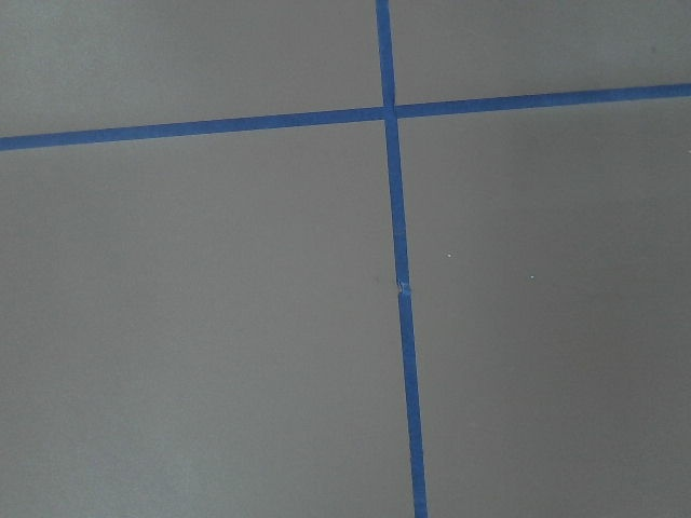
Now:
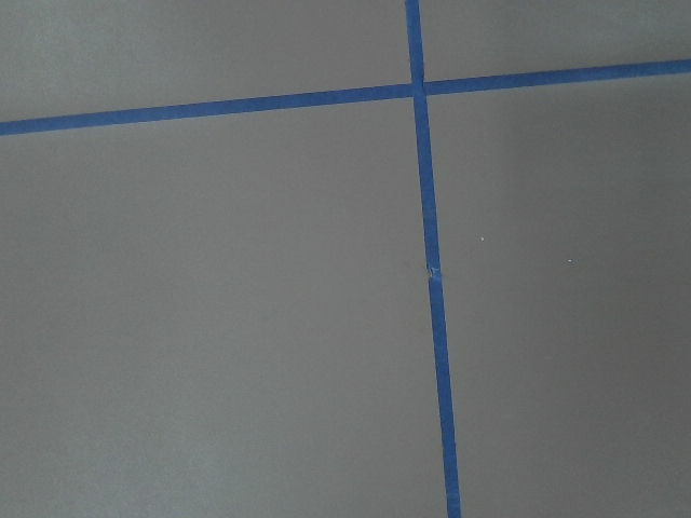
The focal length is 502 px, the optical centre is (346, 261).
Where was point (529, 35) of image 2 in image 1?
[495, 62]
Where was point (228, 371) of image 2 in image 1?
[205, 381]
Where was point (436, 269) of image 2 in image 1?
[406, 284]
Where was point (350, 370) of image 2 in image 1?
[323, 380]
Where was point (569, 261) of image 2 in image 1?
[531, 277]
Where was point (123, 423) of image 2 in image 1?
[104, 430]
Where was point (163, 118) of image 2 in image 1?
[144, 137]
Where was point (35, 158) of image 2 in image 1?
[19, 174]
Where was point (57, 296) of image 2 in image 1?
[40, 307]
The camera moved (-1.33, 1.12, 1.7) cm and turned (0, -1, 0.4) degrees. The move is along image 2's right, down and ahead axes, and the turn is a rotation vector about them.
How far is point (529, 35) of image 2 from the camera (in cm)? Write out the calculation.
Same point in image 1: (495, 62)
Lens distortion: small
Corrected for the turn = (495, 62) rotated by (0, 1, -0.4) degrees = (503, 60)
Shift in x = 503 - 529 = -26 px
Pixels from centre = 503 - 346 = 157 px
Depth = (focal length * move right - pixels from centre * move ahead) / shift = (502 * (-1.33) - 157 * 1.7) / (-26) = (-667.66 - 266.9) / (-26) = -934.56 / (-26) = 35.9 cm
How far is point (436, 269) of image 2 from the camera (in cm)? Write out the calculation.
Same point in image 1: (406, 284)
Lens distortion: small
Corrected for the turn = (406, 284) rotated by (0, 1, -0.4) degrees = (415, 284)
Shift in x = 415 - 436 = -21 px
Pixels from centre = 415 - 346 = 69 px
Depth = (focal length * move right - pixels from centre * move ahead) / shift = (502 * (-1.33) - 69 * 1.7) / (-21) = (-667.66 - 117.3) / (-21) = -784.96 / (-21) = 37.4 cm
